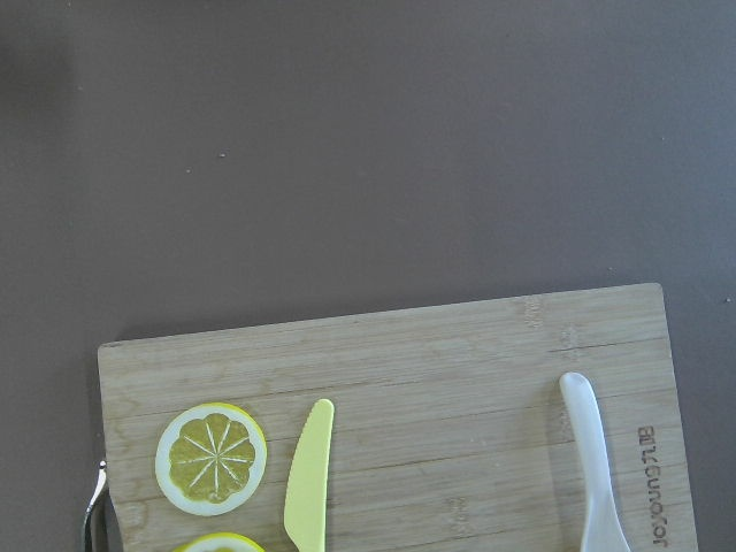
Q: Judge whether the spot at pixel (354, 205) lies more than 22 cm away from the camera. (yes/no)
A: yes
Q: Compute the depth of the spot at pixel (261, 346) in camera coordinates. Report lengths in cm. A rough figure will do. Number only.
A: 30
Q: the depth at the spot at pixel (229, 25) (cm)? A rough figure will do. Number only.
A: 33
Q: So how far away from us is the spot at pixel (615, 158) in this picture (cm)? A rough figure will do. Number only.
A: 35
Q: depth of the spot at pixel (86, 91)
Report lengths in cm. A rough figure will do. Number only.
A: 31
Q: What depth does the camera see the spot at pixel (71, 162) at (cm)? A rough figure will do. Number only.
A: 31
